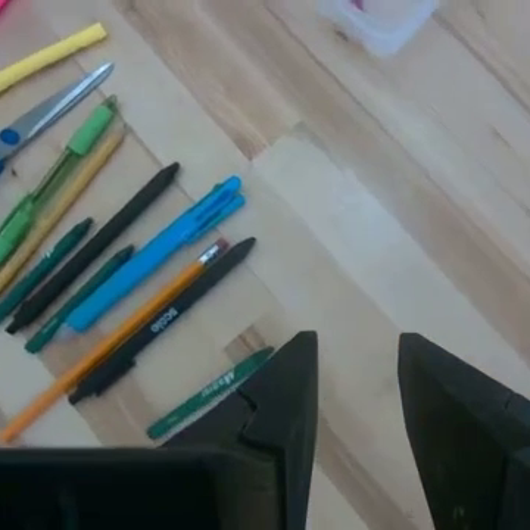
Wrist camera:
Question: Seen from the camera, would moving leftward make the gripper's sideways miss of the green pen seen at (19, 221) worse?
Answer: No.

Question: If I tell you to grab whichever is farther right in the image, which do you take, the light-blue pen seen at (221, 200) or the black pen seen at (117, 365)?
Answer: The light-blue pen.

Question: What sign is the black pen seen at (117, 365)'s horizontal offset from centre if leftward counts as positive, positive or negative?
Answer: Positive.

